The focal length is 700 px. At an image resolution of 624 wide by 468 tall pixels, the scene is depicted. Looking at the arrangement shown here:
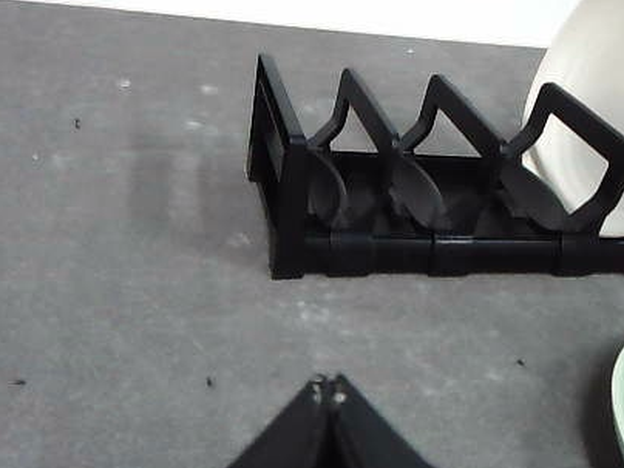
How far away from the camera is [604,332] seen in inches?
14.01

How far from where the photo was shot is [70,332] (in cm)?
30.2

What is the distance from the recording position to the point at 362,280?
365 mm

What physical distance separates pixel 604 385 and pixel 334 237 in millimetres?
147

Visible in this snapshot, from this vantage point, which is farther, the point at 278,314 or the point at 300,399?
the point at 278,314

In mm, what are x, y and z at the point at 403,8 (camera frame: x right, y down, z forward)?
(98, -241, 757)

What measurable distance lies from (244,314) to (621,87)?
0.936 feet

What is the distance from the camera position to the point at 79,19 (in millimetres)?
652

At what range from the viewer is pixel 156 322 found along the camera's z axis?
0.315 m

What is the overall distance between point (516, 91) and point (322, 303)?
40.5 centimetres

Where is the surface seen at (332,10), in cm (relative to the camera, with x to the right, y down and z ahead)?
(2.2, -23.5, 74.4)

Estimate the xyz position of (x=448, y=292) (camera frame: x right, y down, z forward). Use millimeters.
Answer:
(72, 31, 366)

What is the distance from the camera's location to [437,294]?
1.193 ft

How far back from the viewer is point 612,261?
398mm

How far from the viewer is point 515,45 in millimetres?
797

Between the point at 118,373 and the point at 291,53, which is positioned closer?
the point at 118,373

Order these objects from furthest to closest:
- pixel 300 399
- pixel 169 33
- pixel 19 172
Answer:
pixel 169 33, pixel 19 172, pixel 300 399

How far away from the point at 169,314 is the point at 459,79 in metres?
0.440

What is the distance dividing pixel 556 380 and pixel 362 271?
0.359ft

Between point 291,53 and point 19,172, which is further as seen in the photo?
point 291,53

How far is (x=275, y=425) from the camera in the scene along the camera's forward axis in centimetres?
10.6

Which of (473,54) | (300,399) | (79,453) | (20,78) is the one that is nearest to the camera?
(300,399)

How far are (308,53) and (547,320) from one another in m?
0.396
